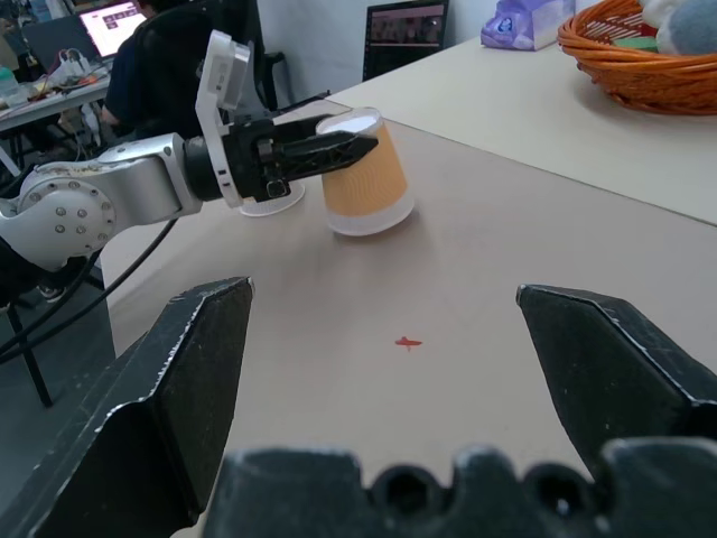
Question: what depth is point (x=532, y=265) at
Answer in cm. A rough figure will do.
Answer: 31

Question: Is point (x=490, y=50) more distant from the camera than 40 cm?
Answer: yes

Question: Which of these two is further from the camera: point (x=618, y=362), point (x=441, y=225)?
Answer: point (x=441, y=225)

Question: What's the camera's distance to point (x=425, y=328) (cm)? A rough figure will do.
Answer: 28

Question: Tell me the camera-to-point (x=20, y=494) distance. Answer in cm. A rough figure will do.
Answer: 5

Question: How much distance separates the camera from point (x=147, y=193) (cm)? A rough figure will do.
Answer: 31

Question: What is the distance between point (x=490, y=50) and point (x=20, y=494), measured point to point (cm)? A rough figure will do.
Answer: 88

